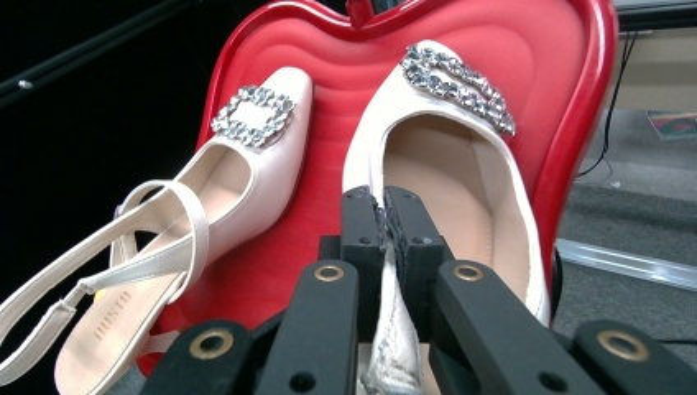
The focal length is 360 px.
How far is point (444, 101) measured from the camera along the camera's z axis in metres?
0.166

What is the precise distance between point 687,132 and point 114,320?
2022 millimetres

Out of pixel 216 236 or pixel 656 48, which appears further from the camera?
pixel 656 48

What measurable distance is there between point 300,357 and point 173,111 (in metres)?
1.265

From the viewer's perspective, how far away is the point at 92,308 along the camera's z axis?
215mm

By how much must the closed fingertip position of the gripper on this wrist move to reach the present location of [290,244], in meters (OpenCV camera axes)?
(-0.047, 0.022, 0.125)

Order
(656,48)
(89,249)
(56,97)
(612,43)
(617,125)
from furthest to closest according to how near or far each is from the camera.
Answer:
(617,125) > (656,48) > (56,97) > (89,249) > (612,43)

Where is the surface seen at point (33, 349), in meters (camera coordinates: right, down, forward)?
(-0.146, 0.070, 0.165)

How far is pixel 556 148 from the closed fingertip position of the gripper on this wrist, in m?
0.108

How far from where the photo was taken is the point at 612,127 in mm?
1614

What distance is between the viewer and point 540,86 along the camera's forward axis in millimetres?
181

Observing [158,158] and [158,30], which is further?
[158,158]

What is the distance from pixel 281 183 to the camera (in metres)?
0.223

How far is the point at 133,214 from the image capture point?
8.79 inches

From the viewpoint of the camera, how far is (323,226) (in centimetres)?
23.0

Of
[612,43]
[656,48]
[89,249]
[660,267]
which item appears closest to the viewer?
[612,43]

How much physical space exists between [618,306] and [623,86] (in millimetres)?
695

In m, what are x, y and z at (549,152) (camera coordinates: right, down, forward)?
(0.096, -0.022, 0.167)

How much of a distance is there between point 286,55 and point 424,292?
24.7cm

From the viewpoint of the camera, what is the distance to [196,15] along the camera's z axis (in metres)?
1.124

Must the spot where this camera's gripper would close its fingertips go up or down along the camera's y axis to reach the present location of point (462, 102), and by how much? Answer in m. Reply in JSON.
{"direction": "up", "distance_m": 0.052}

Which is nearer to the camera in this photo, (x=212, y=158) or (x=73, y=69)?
(x=212, y=158)

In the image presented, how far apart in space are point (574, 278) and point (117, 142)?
149.7 centimetres

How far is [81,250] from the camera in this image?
0.203 metres

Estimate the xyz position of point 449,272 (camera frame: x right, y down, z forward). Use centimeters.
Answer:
(2.1, 1.5, 7.4)

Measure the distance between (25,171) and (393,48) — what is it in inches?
41.40

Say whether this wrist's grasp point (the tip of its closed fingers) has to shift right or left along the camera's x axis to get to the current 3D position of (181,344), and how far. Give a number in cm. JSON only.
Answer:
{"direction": "left", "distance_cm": 3.5}
